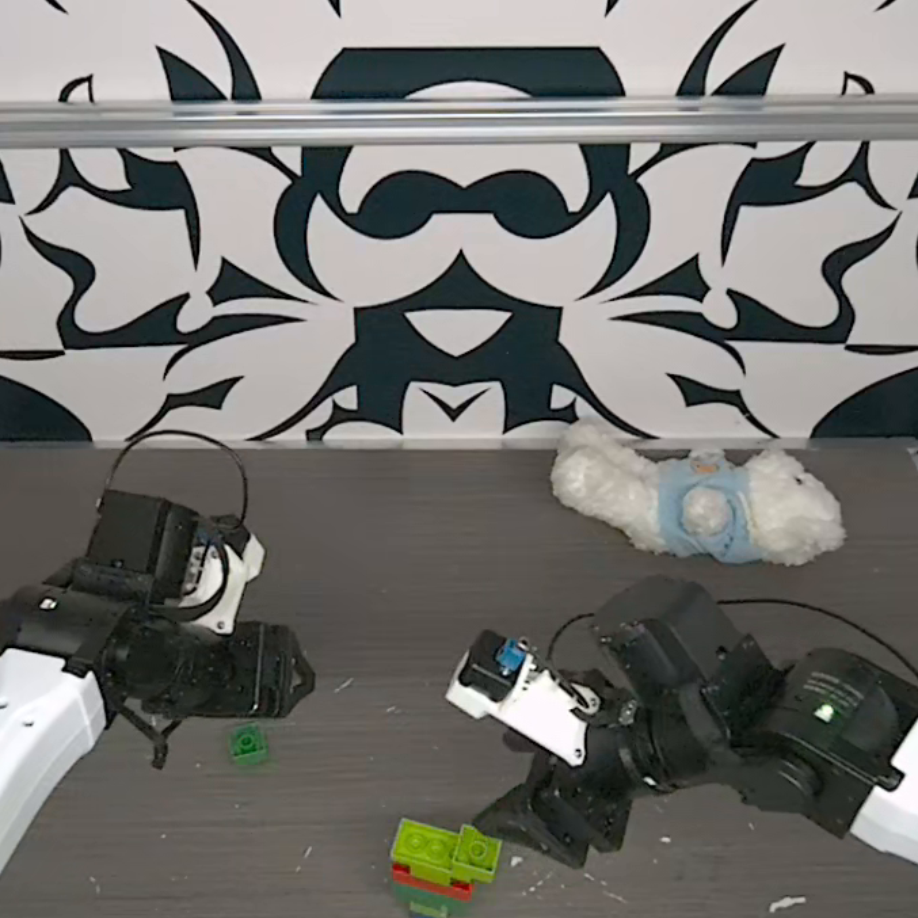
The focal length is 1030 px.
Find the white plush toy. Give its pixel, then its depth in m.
(703, 505), 1.014 m
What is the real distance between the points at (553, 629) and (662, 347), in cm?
64.3
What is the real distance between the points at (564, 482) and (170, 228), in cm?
48.0
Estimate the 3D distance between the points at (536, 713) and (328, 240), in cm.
63.0
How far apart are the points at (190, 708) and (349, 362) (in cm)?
57.3
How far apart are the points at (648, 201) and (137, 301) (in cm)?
55.5
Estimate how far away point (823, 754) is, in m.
0.492
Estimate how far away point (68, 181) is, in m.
1.003
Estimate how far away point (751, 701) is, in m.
0.556
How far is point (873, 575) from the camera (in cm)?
112.7
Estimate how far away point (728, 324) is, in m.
1.156
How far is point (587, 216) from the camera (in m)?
1.049
